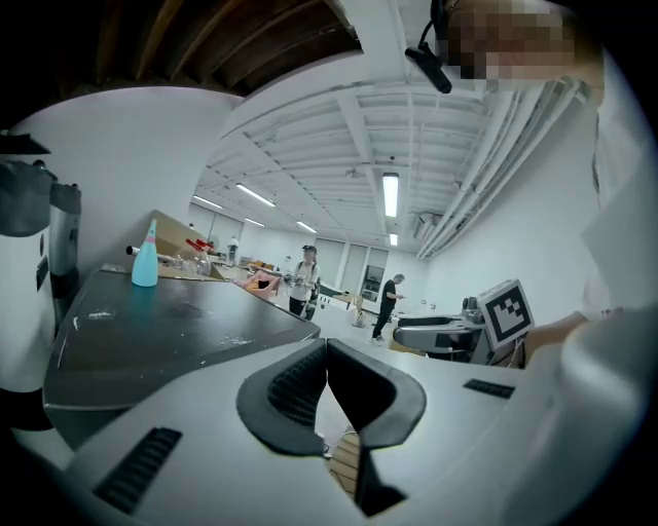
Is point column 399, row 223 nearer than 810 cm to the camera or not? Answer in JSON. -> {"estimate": true}
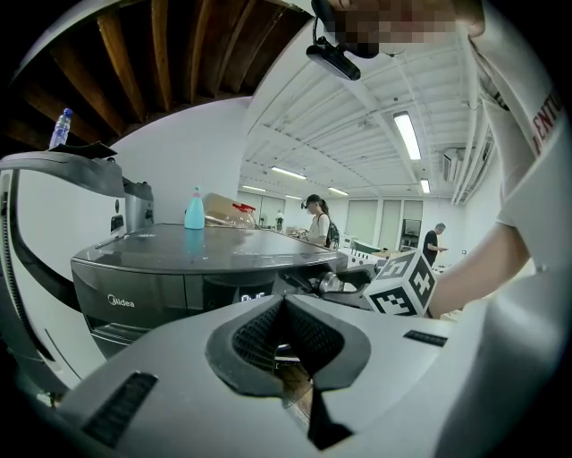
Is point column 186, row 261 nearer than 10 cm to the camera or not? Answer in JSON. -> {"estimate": false}
